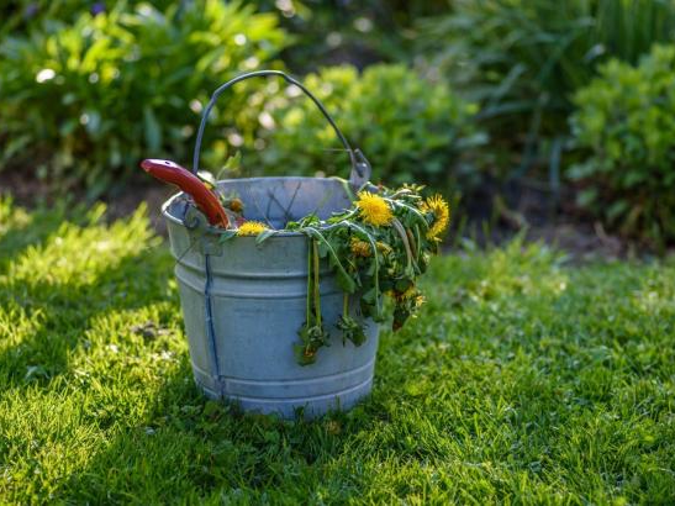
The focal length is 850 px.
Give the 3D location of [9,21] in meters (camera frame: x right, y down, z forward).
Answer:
(-1.81, -1.28, 4.80)

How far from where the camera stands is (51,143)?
4.51m

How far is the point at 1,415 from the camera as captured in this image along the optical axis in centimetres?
212

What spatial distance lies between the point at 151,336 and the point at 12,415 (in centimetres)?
59

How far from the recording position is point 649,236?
3.79 meters

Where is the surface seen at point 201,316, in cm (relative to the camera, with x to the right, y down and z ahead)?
(-34, 16, 213)

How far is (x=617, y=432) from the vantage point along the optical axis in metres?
2.08

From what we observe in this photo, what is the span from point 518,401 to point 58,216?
2354 millimetres

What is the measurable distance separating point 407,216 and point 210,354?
60 centimetres

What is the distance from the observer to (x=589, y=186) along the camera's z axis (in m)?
4.16

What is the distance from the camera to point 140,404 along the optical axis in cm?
222

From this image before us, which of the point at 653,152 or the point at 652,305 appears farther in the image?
the point at 653,152

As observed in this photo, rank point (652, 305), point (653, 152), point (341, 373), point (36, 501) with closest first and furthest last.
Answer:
point (36, 501) → point (341, 373) → point (652, 305) → point (653, 152)

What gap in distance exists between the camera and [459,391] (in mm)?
2328

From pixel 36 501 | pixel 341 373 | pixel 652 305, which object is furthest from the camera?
pixel 652 305

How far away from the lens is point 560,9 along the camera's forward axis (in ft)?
15.1

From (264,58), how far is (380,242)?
2783 mm

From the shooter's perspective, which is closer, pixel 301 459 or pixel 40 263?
pixel 301 459

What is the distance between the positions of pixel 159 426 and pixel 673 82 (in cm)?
283

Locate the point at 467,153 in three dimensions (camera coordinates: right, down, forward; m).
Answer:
(0.66, -0.51, 4.32)

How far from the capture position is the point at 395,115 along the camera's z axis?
3878mm

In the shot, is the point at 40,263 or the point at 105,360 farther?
the point at 40,263

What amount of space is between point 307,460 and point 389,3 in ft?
16.2
